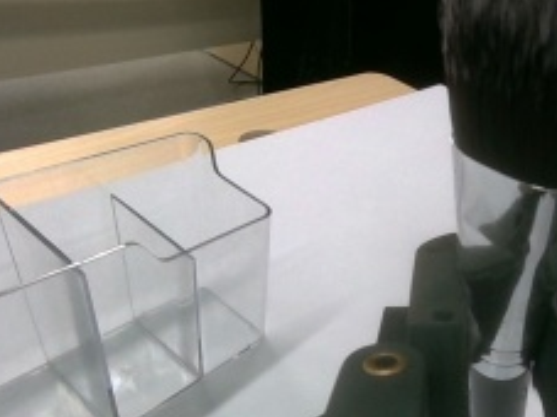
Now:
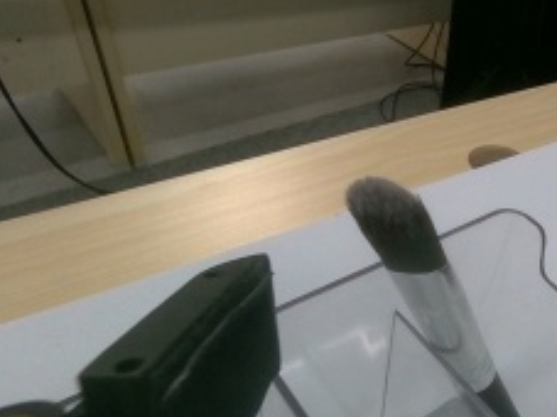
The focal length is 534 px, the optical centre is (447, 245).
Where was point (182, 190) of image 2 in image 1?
out of view
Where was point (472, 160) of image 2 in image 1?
[241, 139]
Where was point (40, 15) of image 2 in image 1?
out of view
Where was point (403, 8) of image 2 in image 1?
[219, 26]
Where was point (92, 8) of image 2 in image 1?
out of view
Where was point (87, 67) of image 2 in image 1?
out of view
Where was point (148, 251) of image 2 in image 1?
out of view
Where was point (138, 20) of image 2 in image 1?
out of view
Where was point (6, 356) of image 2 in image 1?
out of view
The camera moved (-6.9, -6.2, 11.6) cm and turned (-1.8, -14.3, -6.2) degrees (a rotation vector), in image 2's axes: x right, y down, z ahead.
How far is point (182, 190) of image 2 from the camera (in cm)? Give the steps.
Same point in image 1: out of view, so can't triangulate
Estimated depth ≈ 32.9 cm
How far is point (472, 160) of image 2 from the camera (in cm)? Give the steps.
Same point in image 1: (241, 139)
Lens distortion: small
Without the rotation = (241, 139) rotated by (1.8, 14.3, 6.2) degrees = (395, 115)
Shift in x = 395 - 472 = -77 px
Pixels from centre = 395 - 447 = -52 px
Depth = (focal length × move right - pixels from centre × move ahead) / shift = (534 × (-6.9) - (-52) × 11.6) / (-77) = (-3684.6 - (-603.2)) / (-77) = -3081.4 / (-77) = 40.0 cm
